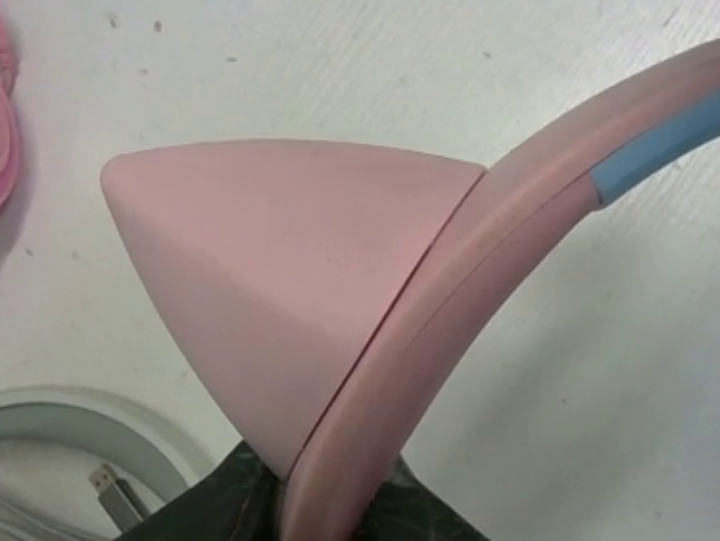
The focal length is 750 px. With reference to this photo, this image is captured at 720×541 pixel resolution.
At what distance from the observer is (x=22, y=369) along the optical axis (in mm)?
404

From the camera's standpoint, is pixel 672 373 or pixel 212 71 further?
pixel 212 71

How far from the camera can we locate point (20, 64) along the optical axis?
0.424m

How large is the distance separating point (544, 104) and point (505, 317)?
10.0 cm

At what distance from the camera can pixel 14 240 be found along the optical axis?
16.27 inches

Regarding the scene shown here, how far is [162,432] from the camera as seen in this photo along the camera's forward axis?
0.352m

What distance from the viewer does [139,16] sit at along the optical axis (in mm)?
410

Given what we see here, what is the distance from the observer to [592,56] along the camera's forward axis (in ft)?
1.170

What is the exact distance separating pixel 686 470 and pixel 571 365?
2.69 inches

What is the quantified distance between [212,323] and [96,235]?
331 millimetres

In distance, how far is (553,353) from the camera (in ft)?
1.132

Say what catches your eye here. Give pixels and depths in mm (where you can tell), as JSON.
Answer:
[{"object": "coiled white cable", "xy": [0, 517]}, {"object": "pink headband", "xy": [498, 211], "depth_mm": 88}]

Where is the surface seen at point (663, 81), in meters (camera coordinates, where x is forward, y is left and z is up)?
(0.091, -0.036, 0.022)

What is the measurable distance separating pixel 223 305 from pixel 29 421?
0.294m

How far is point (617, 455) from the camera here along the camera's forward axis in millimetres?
334

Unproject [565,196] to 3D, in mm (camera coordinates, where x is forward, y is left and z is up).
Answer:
(87, -23, 8)

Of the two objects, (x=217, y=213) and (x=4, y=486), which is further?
(x=4, y=486)

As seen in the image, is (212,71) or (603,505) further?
(212,71)
